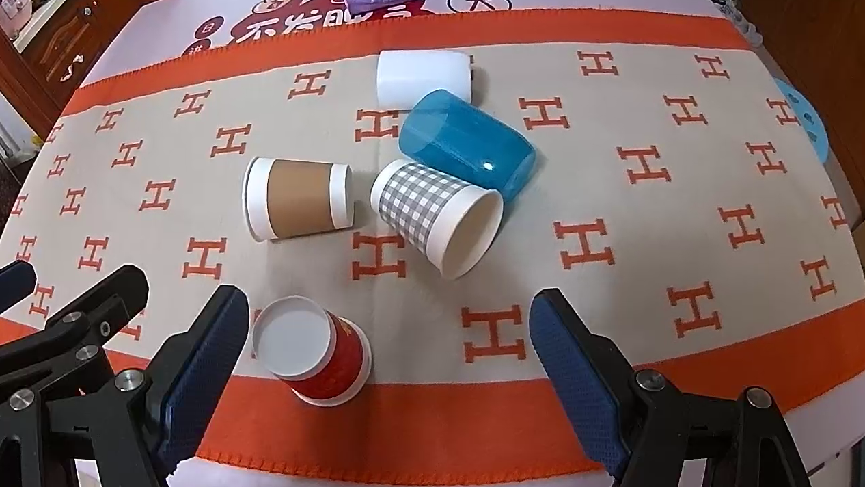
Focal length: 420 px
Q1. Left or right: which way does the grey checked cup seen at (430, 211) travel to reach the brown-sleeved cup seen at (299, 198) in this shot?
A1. left

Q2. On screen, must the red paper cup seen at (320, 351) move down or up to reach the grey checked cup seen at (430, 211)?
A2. up

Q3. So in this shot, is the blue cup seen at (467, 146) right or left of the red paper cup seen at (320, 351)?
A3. right

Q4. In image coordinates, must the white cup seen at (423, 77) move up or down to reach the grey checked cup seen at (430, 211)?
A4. down

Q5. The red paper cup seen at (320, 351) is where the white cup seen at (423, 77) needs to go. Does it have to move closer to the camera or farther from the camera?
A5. closer

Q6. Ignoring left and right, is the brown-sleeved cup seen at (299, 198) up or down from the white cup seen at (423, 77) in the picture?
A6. down

